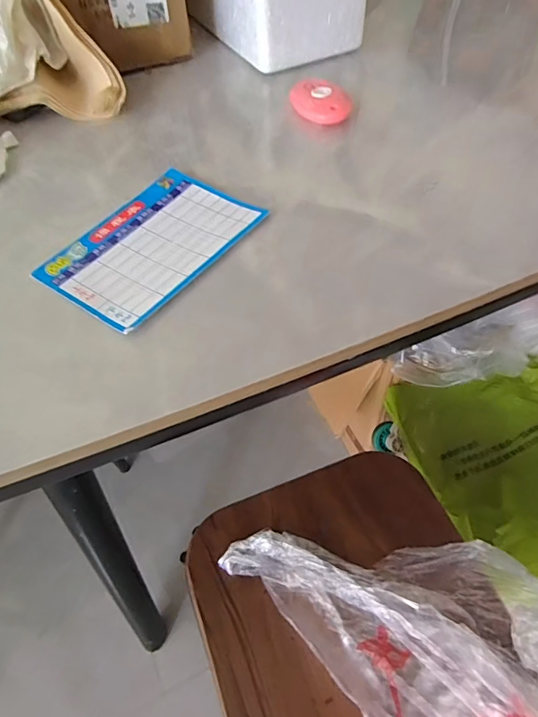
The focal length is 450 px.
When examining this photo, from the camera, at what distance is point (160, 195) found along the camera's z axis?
25.5cm

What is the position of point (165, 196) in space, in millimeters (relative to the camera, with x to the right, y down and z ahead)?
(-58, -91, 254)

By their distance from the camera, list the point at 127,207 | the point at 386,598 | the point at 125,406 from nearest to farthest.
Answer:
the point at 125,406 → the point at 127,207 → the point at 386,598

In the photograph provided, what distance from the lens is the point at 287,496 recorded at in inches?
18.87

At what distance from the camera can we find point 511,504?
1.810ft

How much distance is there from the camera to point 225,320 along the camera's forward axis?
0.646 feet

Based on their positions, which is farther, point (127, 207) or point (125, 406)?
point (127, 207)

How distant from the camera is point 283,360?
0.597 ft

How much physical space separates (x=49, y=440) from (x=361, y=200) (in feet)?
0.63

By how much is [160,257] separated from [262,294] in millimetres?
57

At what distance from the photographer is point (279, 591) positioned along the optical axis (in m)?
0.40

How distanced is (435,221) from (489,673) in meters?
0.33

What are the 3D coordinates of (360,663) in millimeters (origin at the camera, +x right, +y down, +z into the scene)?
(79, 262, 377)

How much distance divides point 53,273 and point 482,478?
1.855 ft

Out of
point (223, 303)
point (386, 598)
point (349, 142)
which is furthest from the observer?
point (386, 598)

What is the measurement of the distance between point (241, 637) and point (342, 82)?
465 millimetres

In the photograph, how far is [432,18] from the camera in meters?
0.86

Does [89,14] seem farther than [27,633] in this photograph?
No

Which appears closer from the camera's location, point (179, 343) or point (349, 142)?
point (179, 343)

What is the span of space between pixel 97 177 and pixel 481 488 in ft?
1.83

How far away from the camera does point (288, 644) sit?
39.7 cm

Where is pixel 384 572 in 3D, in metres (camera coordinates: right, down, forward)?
(0.109, 0.203, 0.418)

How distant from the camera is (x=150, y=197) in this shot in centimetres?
25.4
